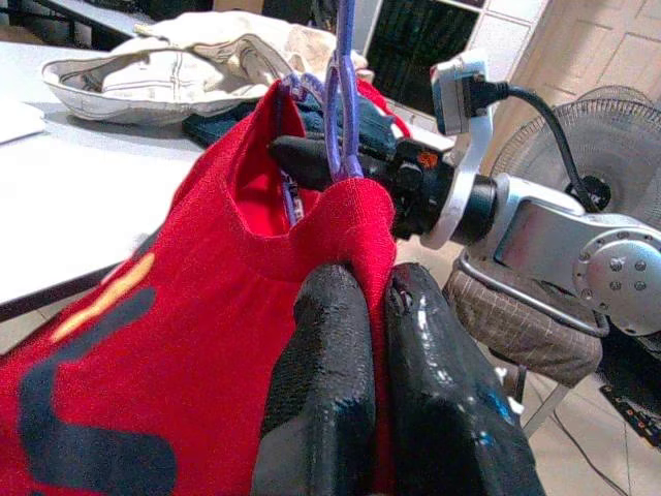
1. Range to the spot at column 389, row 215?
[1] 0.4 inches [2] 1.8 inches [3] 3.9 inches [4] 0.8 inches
3
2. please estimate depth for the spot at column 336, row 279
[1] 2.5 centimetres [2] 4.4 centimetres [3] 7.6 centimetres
3
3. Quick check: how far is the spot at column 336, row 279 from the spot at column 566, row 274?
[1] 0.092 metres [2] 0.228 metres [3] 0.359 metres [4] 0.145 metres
2
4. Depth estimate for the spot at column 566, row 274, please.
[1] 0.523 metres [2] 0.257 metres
2
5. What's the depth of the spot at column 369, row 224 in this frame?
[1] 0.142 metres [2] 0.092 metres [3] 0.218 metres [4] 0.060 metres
2
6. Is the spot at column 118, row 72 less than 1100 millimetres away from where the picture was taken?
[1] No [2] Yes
2
